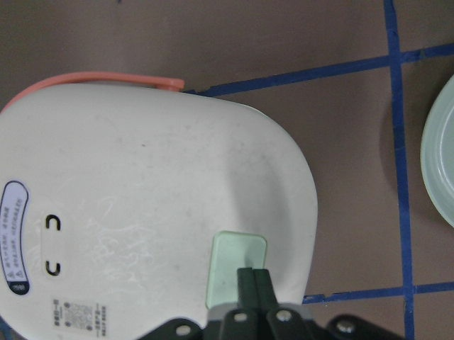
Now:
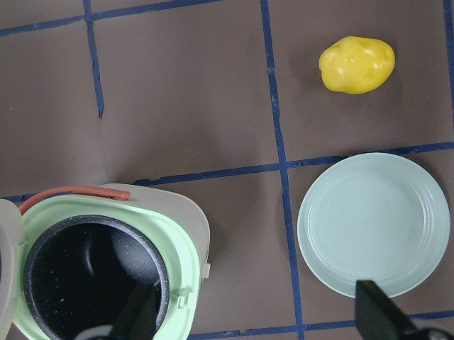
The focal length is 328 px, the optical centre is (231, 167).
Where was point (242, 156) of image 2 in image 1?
[332, 47]
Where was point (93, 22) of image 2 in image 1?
out of view
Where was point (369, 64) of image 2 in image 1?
out of view
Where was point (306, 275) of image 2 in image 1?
[422, 219]
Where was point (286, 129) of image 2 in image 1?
[401, 2]
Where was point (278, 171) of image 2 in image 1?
[387, 68]
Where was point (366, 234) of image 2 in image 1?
out of view
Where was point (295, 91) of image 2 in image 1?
out of view
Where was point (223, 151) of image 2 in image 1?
[304, 41]
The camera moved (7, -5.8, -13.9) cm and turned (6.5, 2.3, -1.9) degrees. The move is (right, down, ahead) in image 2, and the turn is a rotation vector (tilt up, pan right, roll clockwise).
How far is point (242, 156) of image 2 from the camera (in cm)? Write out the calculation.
In image 1: (332, 47)
Lens distortion: small
With the camera's turn undone = (332, 47) rotated by (-6.5, -2.3, 1.9) degrees = (318, 92)
Disparity in x = 318 - 242 = 76 px
Pixels from centre = 318 - 231 = 87 px
Depth = (focal length * move right - pixels from centre * move ahead) / disparity = (328 * 7 - 87 * (-13.9)) / 76 = (2296 - (-1209.3)) / 76 = 3505.3 / 76 = 46.1 cm
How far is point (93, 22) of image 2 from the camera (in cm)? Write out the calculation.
In image 1: out of view, so can't triangulate
Estimated depth ~ 46.0 cm
